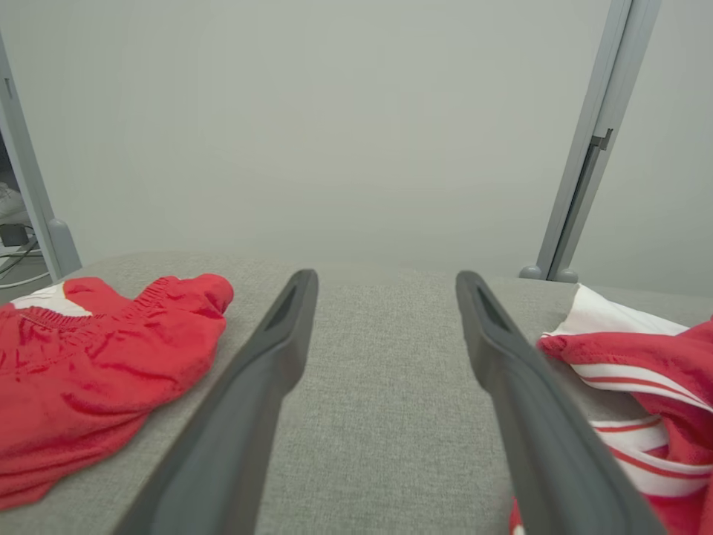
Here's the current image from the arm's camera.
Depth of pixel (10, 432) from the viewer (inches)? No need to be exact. 7
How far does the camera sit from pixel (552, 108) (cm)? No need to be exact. 54
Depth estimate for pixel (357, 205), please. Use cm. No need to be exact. 67
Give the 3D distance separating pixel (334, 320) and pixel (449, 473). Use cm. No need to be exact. 15
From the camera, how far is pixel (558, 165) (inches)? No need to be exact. 23
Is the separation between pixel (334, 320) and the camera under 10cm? no
